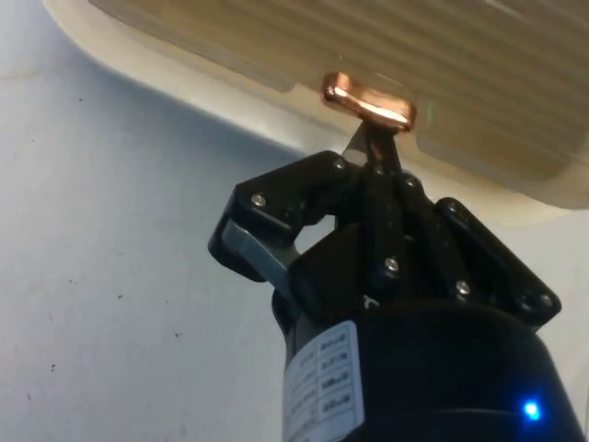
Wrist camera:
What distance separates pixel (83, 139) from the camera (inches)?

Around 16.7 inches.

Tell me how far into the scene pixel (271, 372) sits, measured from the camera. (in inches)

Around 19.4 inches.

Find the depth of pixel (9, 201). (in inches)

Around 16.7 inches.

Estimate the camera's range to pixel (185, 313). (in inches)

Around 18.4 inches.

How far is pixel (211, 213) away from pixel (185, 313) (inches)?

Around 3.5 inches.

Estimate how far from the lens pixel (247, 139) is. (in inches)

Around 17.4 inches.

